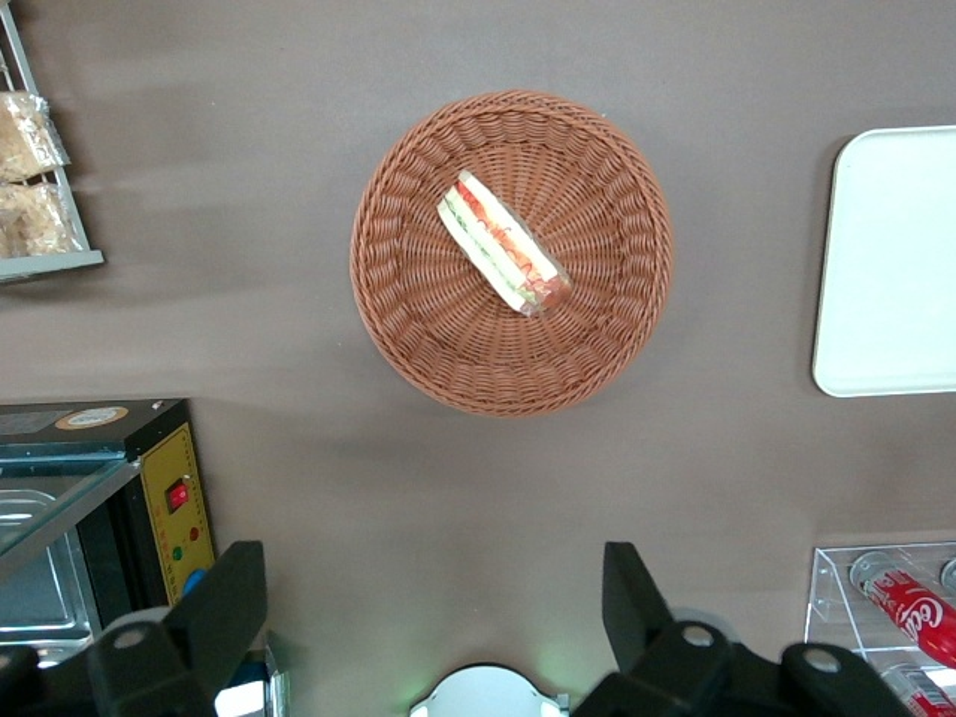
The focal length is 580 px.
Is the basket near 404,314 within 1 inch of the gripper's line of approach? Format: JSON
Answer: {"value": false}
Is the sandwich near 504,263 at a distance of less than 30 inches from the tips of the gripper fingers? Format: JSON
Answer: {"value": true}
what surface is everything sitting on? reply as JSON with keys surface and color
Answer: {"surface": "smooth flat tabletop", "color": "grey"}
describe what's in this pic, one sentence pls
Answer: A wrapped sandwich sits in a round woven basket on a grey surface, with a white tray, a black and yellow oven-like appliance, red Coke bottles in a clear bin and bagged food on a rack around the edges.
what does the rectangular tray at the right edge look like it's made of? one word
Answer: Plastic
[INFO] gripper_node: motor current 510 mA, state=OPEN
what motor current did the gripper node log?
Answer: The gripper node logged a motor current of 510 mA.
